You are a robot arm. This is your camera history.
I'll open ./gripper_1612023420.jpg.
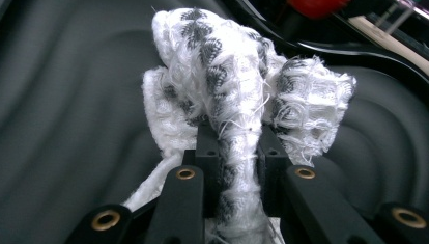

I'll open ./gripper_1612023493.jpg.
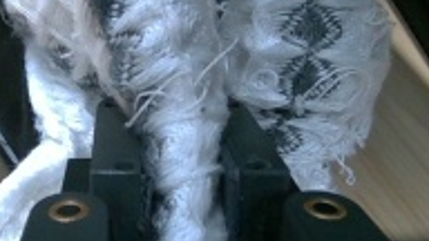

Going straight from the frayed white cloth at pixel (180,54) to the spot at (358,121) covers 57 mm.
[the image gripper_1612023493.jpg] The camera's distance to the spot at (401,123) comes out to 194 mm.
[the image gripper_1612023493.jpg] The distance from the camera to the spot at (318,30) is 107 mm.
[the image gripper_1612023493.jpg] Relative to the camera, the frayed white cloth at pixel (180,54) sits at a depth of 82 mm.
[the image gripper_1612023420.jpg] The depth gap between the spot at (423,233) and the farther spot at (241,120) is 32 mm.
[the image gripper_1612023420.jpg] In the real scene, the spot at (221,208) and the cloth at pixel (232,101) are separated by 39 mm, point to point.
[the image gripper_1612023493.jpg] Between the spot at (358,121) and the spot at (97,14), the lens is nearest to the spot at (97,14).
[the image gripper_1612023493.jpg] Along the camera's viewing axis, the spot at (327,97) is 111 mm out.
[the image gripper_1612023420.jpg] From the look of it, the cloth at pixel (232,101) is 84 mm from the camera.
